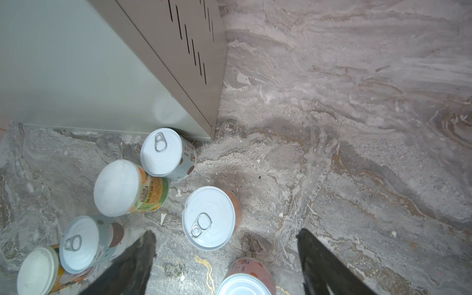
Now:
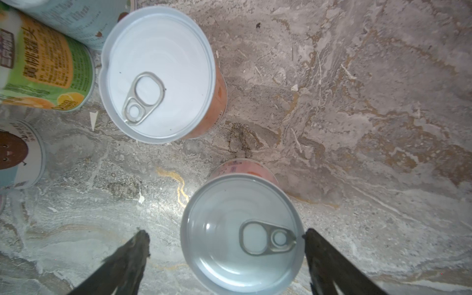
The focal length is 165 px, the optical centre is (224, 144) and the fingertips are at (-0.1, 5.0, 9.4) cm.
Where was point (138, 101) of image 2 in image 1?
[198, 226]
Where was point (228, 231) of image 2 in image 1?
out of view
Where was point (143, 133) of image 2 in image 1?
[198, 242]
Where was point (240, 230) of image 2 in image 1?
out of view
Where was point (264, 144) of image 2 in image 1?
[263, 249]
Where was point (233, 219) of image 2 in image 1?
out of view
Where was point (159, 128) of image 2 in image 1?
[206, 241]
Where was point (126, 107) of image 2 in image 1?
[192, 228]
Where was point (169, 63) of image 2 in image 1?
[214, 210]
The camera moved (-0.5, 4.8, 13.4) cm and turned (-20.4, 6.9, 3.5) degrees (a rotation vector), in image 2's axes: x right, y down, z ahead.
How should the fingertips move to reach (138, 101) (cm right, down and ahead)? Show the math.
In image 1: (198, 226)
Lens distortion: small, but non-square pixels can throw off triangulation
Depth ≈ 10.3 cm
Right of the camera ≈ -5.4 cm
Down from the camera ≈ -2.5 cm
From the fingertips = (right, down, depth) − fingertips = (-5.4, -2.5, 10.3) − (-0.1, 5.0, 9.4) = (-5.3, -7.5, 0.9) cm
Would the fingertips close on that exact spot? no
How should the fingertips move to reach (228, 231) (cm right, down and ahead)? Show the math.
In image 1: out of view, so can't triangulate
Depth ≈ 10.2 cm
Right of the camera ≈ 0.3 cm
Down from the camera ≈ 5.1 cm
From the fingertips = (right, down, depth) − fingertips = (0.3, 5.1, 10.2) − (-0.1, 5.0, 9.4) = (0.4, 0.1, 0.8) cm
Would the fingertips close on that exact spot? maybe
